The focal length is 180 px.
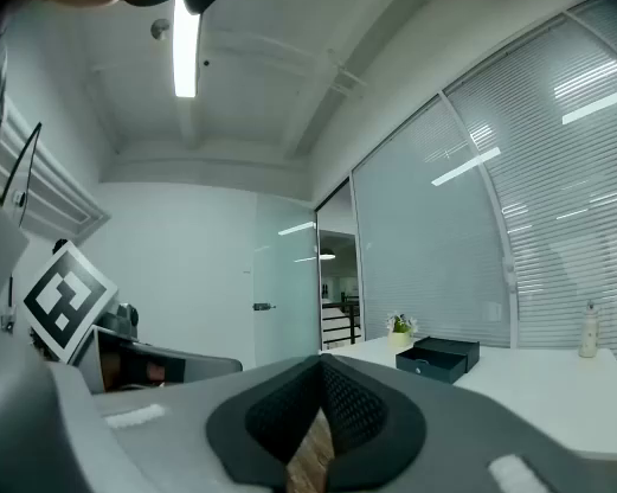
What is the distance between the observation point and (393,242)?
1289mm

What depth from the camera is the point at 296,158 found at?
121.88 inches

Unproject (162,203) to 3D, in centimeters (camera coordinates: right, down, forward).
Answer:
(-179.4, -56.7, 189.1)

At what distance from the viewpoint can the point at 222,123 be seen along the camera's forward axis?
7.947 feet

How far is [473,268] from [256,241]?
6.892 ft

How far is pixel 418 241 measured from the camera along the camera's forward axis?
1083 millimetres

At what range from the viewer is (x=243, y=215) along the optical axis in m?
2.221

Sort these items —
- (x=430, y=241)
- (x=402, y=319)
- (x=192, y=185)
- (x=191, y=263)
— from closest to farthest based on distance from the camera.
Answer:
(x=402, y=319)
(x=430, y=241)
(x=191, y=263)
(x=192, y=185)

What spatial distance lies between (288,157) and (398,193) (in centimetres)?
232.7

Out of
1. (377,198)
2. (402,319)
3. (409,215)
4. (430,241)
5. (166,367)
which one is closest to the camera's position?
(166,367)

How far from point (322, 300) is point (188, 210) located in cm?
222.5

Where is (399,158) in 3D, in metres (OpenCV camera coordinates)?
(0.719, -0.729, 1.282)

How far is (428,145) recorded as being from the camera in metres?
1.035

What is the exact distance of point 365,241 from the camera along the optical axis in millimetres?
1613

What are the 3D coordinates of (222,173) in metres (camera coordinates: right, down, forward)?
(-1.297, -1.107, 2.515)

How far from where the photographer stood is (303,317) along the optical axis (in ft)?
7.329

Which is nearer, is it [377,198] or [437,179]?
[437,179]

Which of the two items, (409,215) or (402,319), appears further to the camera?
(409,215)

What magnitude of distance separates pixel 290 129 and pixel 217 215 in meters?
1.681

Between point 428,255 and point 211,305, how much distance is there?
6.876 feet

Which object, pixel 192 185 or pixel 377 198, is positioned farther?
pixel 192 185

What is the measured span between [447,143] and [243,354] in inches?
104.39

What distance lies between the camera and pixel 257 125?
256.0 cm
